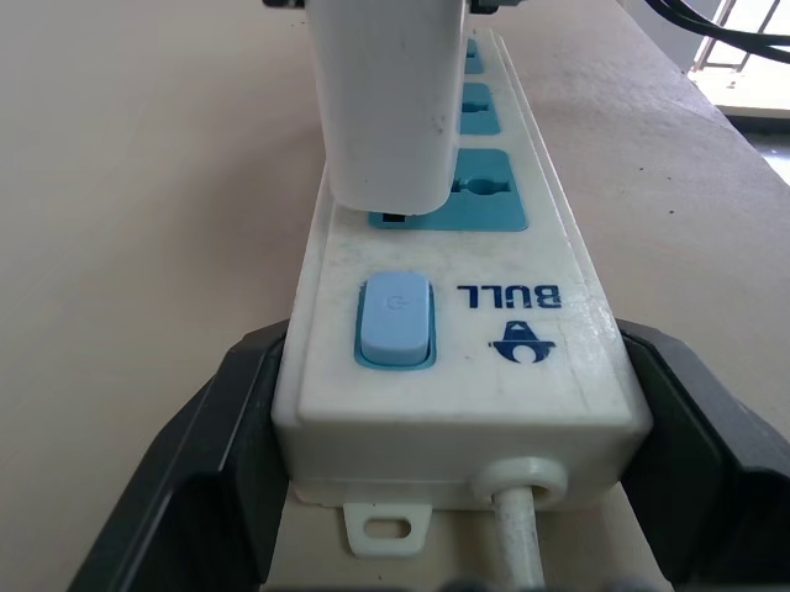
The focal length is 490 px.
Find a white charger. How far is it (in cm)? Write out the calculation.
Pixel: (385, 100)
Edges: (320, 107), (461, 107)
Apparent size = 461 - 320 = 141 px
Physical size ≈ 2.3 cm
Distance from the camera = focal length · physical size / apparent size = 490 · 2.3 / 141 = 8.0 cm
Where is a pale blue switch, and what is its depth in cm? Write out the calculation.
Pixel: (395, 321)
Edges: (362, 318), (428, 318)
Apparent size = 428 - 362 = 66 px
Physical size ≈ 1.1 cm
Distance from the camera = focal length · physical size / apparent size = 490 · 1.1 / 66 = 8.2 cm
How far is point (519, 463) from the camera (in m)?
0.077
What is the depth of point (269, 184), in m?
0.165
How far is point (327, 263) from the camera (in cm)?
9.3
